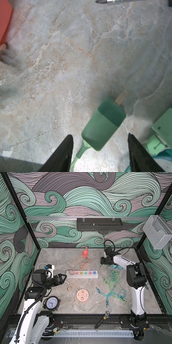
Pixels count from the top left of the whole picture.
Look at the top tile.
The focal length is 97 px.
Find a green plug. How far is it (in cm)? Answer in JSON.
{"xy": [104, 122], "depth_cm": 9.2}
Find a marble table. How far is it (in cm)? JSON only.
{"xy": [92, 44], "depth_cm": 13.8}
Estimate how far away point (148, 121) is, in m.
0.124
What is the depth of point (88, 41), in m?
0.139
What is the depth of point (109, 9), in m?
0.136
